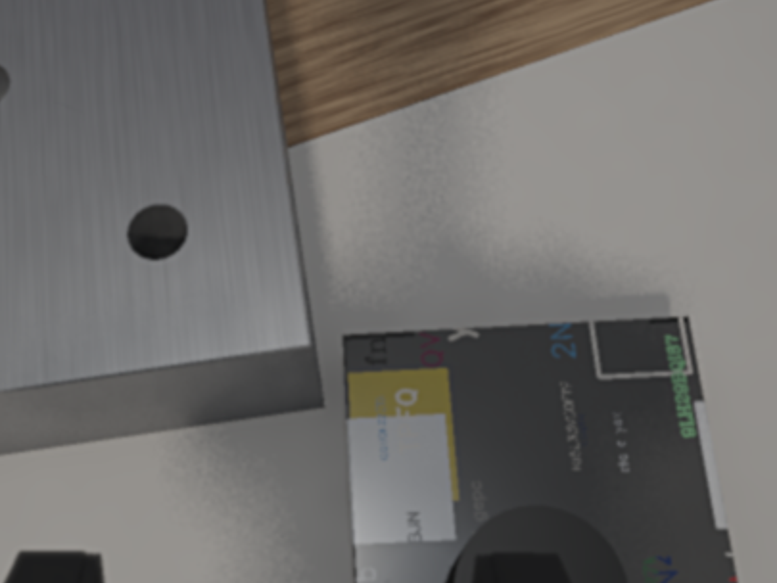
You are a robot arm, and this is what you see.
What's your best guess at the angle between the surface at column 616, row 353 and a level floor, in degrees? about 0°
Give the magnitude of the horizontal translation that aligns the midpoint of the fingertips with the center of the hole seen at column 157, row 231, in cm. about 8.2cm
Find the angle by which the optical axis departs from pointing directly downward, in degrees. about 20°
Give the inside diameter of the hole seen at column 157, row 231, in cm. about 1.2cm
